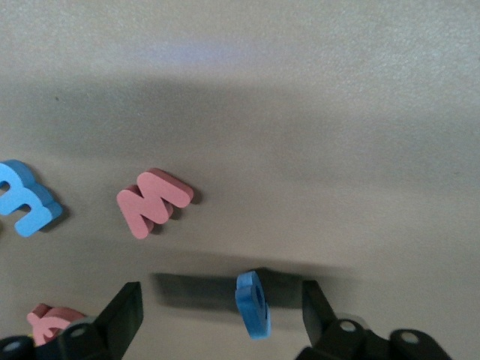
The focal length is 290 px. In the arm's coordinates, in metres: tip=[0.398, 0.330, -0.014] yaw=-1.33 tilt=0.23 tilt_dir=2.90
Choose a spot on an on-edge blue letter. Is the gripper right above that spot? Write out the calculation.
On-edge blue letter: pixel (253, 304)
Spot straight below the gripper: (222, 286)
Offset right in the image ≈ 0.019 m
Offset up in the image ≈ 0.014 m (measured in the arm's xy plane; from this camera angle, the point appears below the landing spot)
Image right, in the arm's axes = (cos(yaw), sin(yaw)) = (cos(-1.33), sin(-1.33)) = (0.238, -0.971)
Image up, in the arm's axes = (-sin(yaw), cos(yaw)) = (0.971, 0.238)
Move = offset right × image right + offset up × image up = 0.019 × (0.238, -0.971) + 0.014 × (0.971, 0.238) = (0.018, -0.015) m
New position = tip + move = (0.398, 0.330) + (0.018, -0.015) = (0.416, 0.315) m
Distance to move = √(0.018² + (-0.015)²) = 0.023 m
Lined up (within 0.02 m)? 0.023 ≥ 0.02, so no
